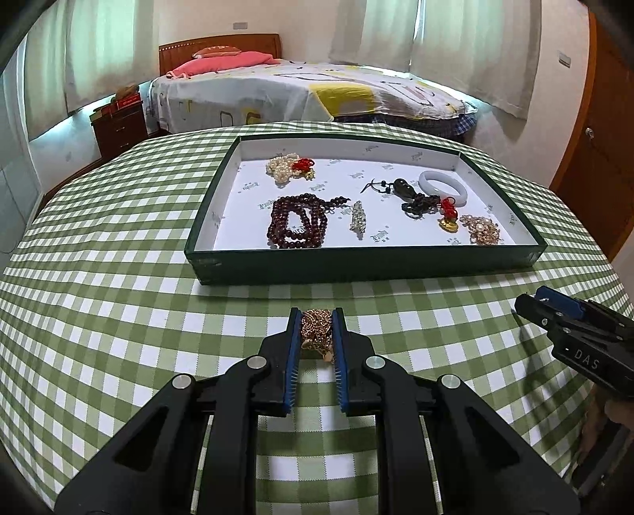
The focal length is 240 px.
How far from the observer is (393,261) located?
15.8 centimetres

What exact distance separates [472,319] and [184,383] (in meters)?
0.185

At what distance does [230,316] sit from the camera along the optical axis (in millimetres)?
148

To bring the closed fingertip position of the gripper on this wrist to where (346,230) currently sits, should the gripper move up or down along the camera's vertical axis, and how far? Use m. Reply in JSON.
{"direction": "up", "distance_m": 0.057}

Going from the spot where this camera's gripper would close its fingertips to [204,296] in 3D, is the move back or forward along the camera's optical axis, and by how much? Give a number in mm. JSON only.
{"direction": "forward", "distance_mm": 25}

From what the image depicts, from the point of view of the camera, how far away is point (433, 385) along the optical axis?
6.7cm

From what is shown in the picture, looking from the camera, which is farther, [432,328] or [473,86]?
[473,86]

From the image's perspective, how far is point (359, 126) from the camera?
0.482 meters

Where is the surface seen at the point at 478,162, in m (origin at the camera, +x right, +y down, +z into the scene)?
(0.317, -0.183, 0.379)

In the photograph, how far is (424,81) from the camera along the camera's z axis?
1.294 meters

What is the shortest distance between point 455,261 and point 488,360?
0.262ft

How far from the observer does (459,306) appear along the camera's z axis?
162 millimetres

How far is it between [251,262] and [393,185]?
186 mm

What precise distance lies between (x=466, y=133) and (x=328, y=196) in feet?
5.584

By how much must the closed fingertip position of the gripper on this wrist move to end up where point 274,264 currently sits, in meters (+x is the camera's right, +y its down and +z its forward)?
(-0.026, -0.030, 0.019)

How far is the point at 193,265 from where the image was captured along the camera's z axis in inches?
5.61

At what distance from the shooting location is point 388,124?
667mm

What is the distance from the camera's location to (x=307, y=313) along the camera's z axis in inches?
5.01

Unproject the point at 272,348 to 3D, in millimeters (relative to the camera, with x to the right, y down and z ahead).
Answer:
(-18, 36, 90)

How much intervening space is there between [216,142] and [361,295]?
1.124ft

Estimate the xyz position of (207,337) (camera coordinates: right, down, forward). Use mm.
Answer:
(-69, 51, 135)

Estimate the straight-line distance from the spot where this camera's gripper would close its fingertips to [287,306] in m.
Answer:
0.032

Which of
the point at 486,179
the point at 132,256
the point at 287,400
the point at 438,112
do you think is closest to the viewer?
the point at 287,400

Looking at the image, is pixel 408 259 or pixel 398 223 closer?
pixel 408 259

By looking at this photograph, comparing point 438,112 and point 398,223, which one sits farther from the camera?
point 438,112

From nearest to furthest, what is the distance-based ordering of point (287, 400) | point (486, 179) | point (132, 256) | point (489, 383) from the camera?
1. point (287, 400)
2. point (489, 383)
3. point (132, 256)
4. point (486, 179)

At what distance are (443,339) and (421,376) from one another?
3.3 cm
